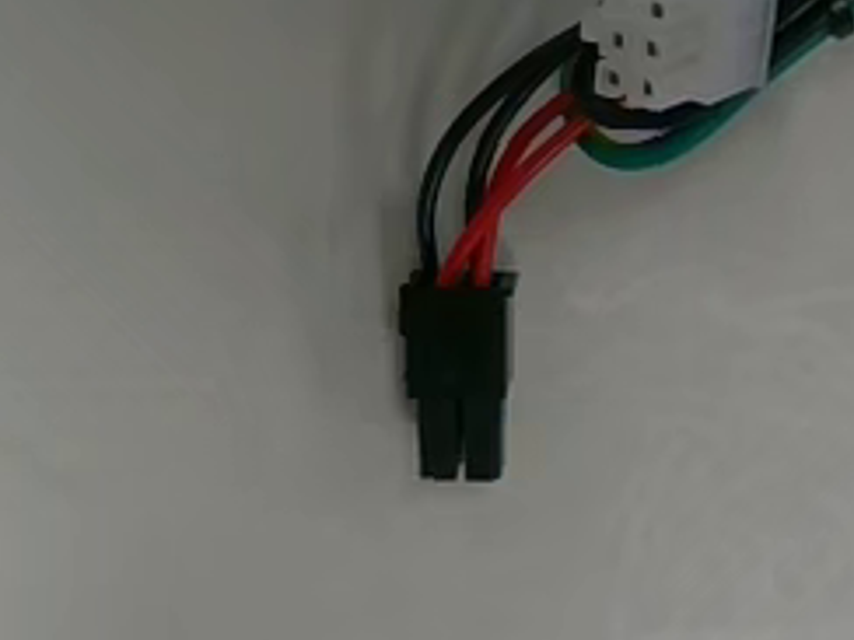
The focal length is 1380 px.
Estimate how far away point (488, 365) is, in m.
0.17
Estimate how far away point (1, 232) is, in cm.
17.4
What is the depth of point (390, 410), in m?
0.18
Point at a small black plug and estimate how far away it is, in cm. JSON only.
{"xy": [460, 365], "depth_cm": 17.2}
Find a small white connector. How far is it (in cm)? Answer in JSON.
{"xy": [670, 33], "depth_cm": 14.0}
